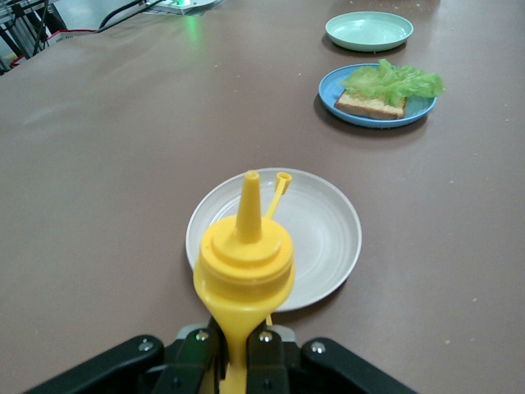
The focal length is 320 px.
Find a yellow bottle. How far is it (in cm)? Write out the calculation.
Pixel: (244, 267)
Opposite edges: (194, 282), (292, 282)
Apparent size = 292 - 194 = 98 px
Physical size: about 4.0 cm
Depth = focal length * physical size / apparent size = 320 * 4.0 / 98 = 13.1 cm
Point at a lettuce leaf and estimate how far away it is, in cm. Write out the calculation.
Pixel: (387, 81)
Opposite edges: (352, 73), (438, 94)
Apparent size = sqrt((438 - 352)^2 + (94 - 73)^2) = 89 px
Physical size: about 14.5 cm
Depth = focal length * physical size / apparent size = 320 * 14.5 / 89 = 52.1 cm
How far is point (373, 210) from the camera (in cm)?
40.5
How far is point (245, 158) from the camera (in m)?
0.488
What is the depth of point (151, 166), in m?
0.488
